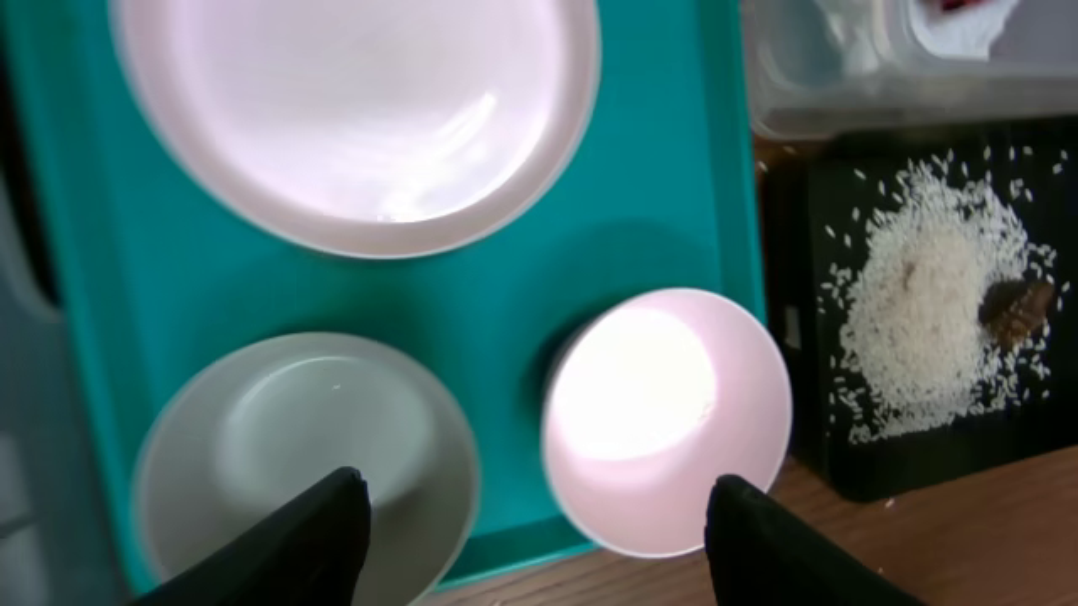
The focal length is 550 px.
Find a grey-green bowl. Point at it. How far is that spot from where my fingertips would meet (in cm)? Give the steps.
Where the fingertips would meet: at (534, 498), depth ≈ 9.5 cm
Grey-green bowl: at (295, 446), depth ≈ 24.1 cm
Ahead = object depth − fingertip depth = 24.1 − 9.5 = 14.6 cm
Right of the fingertips ≈ -10.7 cm
Down from the fingertips ≈ 2.9 cm
Straight-line distance = √(ahead² + right² + down²) = √(14.6² + (-10.7)² + 2.9²) = 18.3 cm
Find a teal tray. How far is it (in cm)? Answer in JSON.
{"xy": [649, 221], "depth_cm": 27.8}
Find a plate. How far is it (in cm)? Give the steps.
Location: (356, 103)
Edge pixels: (155, 129), (583, 129)
Size in the image = 583 − 155 = 428 px
Physical size ≈ 17.1 cm
Depth = focal length × physical size / size in the image = 550 × 17.1 / 428 = 22.0 cm
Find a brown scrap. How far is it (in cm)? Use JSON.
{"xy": [1016, 305], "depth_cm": 31.5}
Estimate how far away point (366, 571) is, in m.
0.231
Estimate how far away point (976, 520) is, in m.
0.350
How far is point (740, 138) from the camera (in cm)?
27.4
